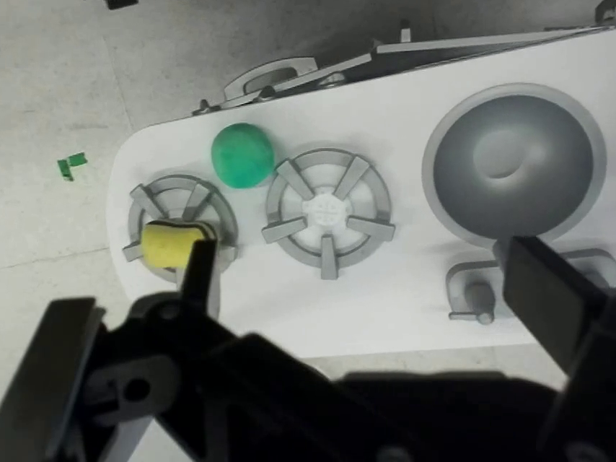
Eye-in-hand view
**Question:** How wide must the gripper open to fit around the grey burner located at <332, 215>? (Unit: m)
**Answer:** ~0.136 m

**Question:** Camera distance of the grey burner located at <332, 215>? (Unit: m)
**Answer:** ~0.578 m

